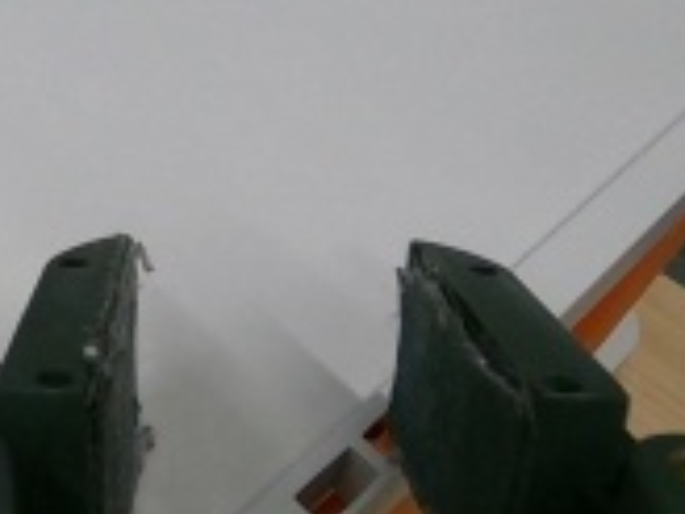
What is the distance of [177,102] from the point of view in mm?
146

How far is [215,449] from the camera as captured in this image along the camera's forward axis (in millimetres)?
106

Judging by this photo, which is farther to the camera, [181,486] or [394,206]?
[394,206]

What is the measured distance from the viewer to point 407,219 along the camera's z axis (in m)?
0.137

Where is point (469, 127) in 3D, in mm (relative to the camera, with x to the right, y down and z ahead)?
(20, -21, 154)

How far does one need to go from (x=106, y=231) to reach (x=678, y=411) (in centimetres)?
26.8

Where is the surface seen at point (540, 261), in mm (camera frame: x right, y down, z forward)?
(27, 1, 134)

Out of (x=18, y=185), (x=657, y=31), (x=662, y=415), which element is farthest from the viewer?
(x=662, y=415)

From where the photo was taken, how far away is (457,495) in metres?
0.082

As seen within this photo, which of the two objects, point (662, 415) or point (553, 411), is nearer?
point (553, 411)

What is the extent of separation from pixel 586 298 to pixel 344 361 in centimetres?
3.9

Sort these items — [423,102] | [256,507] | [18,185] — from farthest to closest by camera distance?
[423,102] > [18,185] > [256,507]

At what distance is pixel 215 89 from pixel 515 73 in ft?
0.174

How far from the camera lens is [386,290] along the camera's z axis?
127 mm

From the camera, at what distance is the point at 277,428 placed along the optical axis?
0.109 metres

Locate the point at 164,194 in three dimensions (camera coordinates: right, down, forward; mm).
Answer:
(-26, -9, 132)

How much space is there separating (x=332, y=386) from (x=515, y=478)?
45mm

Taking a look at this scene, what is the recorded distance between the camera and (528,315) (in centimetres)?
8.4

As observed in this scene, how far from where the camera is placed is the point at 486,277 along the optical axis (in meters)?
0.091

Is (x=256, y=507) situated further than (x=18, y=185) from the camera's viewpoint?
No

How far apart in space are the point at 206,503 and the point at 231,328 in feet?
0.083

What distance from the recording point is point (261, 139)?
0.143 meters

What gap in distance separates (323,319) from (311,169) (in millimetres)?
29
